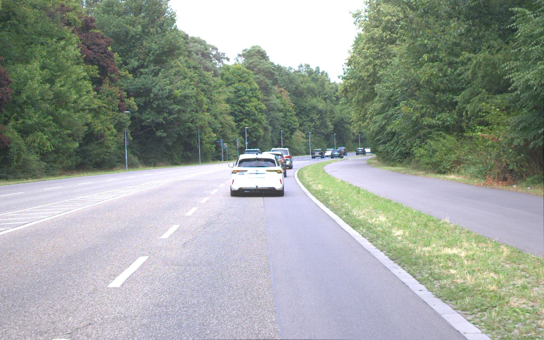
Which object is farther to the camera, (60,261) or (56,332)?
(60,261)

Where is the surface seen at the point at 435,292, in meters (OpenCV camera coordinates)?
(1.78, 1.35, 10.47)

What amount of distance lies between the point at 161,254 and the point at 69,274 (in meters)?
2.29

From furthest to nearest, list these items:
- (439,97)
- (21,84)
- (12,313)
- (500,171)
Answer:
(21,84), (439,97), (500,171), (12,313)

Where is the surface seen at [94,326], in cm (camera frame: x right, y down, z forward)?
(-152, 137, 842)

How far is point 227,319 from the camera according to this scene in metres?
8.65

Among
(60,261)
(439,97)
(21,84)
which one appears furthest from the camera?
(21,84)

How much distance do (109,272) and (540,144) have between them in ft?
64.4

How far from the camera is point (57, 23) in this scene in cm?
6918

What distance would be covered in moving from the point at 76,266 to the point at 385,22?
6910 cm

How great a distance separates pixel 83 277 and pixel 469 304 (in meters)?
4.63

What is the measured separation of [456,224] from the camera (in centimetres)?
1825

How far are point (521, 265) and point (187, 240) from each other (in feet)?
19.8

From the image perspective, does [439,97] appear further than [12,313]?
Yes

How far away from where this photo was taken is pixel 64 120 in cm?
6889

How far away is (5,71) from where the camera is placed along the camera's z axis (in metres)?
57.8

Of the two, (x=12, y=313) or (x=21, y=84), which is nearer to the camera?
(x=12, y=313)

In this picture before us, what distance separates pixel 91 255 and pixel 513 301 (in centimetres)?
662

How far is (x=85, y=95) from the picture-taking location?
68.7 metres

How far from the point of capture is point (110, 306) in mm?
9324

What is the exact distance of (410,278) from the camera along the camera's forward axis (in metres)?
11.6

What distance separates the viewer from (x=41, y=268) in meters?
12.4

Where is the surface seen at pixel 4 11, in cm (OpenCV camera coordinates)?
(-1904, -1104, 6968)
